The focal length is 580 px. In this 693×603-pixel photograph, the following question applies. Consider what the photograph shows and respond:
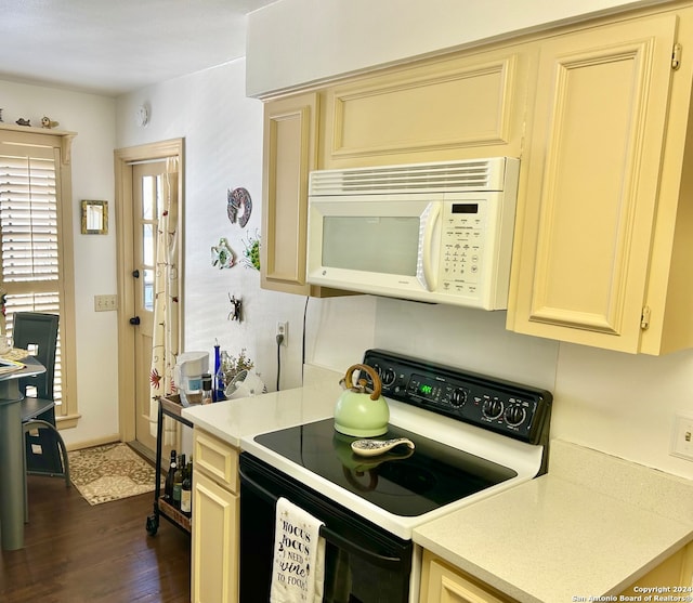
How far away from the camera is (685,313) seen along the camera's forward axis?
130 cm

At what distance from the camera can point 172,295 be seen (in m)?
3.37

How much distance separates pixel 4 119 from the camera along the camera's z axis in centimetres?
351

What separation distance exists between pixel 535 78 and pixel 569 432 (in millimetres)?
962

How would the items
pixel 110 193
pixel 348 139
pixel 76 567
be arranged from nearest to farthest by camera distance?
pixel 348 139 < pixel 76 567 < pixel 110 193

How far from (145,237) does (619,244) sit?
11.0 feet

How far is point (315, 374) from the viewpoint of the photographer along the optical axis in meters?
2.47

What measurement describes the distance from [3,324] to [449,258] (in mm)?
3234

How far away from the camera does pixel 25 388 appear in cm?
349

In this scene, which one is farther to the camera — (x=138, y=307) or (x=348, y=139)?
(x=138, y=307)

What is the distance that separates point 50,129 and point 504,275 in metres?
3.27

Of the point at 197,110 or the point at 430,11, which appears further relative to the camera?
the point at 197,110

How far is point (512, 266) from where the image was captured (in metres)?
1.44

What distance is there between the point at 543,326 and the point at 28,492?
329 centimetres

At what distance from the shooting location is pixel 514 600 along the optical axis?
1170 millimetres

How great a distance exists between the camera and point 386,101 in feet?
5.70

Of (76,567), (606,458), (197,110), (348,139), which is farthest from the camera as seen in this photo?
(197,110)

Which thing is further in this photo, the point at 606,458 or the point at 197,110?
the point at 197,110

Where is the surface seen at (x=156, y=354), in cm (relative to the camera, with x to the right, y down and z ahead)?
(-115, 32, 348)

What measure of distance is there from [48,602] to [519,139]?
255 centimetres

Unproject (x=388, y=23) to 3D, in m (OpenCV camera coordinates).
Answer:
(0.12, -0.82, 1.70)

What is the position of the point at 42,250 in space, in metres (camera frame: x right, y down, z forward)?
(-1.97, -0.33, 3.74)

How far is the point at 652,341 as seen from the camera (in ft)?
4.00
